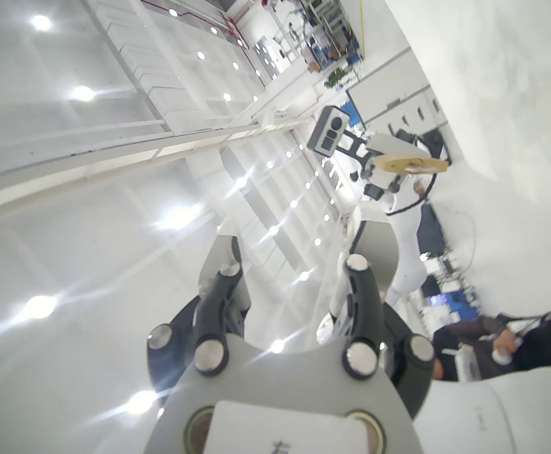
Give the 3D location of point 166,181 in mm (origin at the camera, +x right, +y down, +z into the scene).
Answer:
(-1928, -685, 3697)

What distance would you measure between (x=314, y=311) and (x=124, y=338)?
421.3 centimetres

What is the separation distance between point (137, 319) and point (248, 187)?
3.597 m

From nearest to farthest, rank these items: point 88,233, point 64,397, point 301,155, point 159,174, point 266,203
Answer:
point 64,397 → point 88,233 → point 159,174 → point 266,203 → point 301,155

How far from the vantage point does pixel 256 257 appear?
4.537 meters

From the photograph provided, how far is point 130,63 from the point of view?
373.8cm

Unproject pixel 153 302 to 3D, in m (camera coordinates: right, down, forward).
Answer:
(-1.660, 1.153, 2.810)

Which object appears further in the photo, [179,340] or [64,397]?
[64,397]

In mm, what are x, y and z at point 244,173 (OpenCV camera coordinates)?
(-732, -1178, 5249)

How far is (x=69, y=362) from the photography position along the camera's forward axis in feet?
6.466

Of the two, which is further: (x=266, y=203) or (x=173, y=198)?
(x=266, y=203)

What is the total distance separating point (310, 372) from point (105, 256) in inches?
131.99

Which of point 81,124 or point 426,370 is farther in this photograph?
point 81,124

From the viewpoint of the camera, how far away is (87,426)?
178.0cm

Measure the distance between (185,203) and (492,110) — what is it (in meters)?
4.037

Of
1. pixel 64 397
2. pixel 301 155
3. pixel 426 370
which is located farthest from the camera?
pixel 301 155

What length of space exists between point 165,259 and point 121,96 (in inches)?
121.04

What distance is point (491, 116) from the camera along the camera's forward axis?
30.7cm

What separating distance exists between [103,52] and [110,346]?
5097 mm

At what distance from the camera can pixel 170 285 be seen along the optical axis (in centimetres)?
306.0

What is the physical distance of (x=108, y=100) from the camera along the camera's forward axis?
336.8 centimetres

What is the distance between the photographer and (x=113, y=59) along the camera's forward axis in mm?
3656

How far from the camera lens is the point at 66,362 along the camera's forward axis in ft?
6.406
